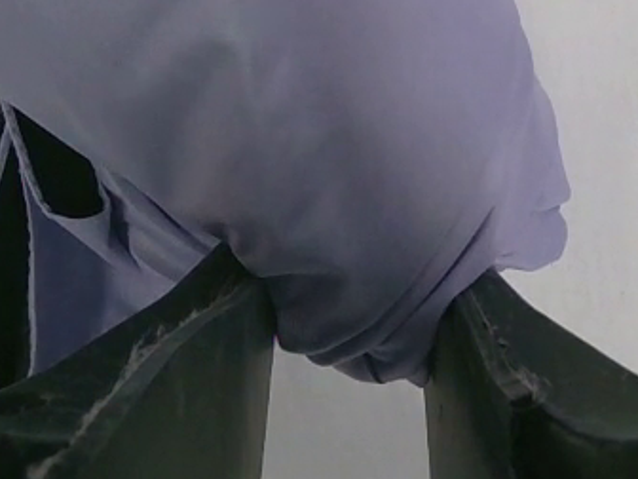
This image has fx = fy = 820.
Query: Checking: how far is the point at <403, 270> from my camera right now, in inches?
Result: 4 inches
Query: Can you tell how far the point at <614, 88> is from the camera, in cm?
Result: 18 centimetres
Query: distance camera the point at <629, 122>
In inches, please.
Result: 7 inches
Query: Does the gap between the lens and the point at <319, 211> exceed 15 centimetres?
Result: No
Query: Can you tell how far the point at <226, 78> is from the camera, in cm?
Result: 10 centimetres
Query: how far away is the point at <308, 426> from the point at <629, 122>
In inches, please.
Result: 4 inches
